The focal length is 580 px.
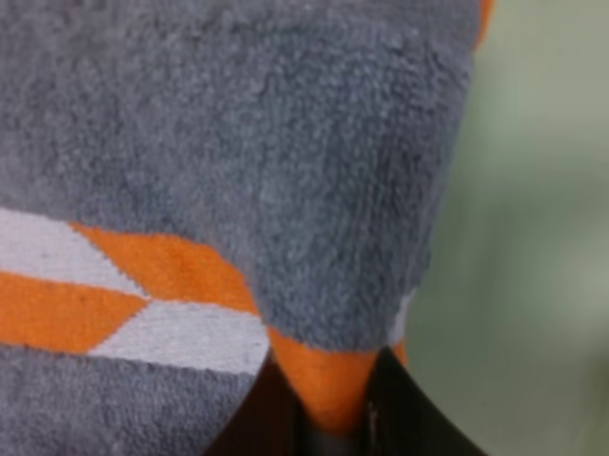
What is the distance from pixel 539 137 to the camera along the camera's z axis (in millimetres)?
225

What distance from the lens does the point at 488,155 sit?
0.219 m

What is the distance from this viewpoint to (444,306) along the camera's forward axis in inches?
8.99

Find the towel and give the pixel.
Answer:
[285,142]

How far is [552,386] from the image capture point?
254 millimetres

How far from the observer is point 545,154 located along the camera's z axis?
22.7 centimetres

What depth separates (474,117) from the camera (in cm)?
21.4

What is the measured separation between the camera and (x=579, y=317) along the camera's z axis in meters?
0.251

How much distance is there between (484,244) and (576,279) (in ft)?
0.162

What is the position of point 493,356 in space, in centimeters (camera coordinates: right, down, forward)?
(7.7, 5.3, 24.1)

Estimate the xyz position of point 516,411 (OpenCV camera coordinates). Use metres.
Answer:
(0.090, 0.078, 0.251)

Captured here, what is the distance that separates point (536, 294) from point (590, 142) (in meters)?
0.065

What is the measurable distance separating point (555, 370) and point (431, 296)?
0.073 metres

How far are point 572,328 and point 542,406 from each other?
0.120 feet

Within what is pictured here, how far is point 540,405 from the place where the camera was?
254 millimetres
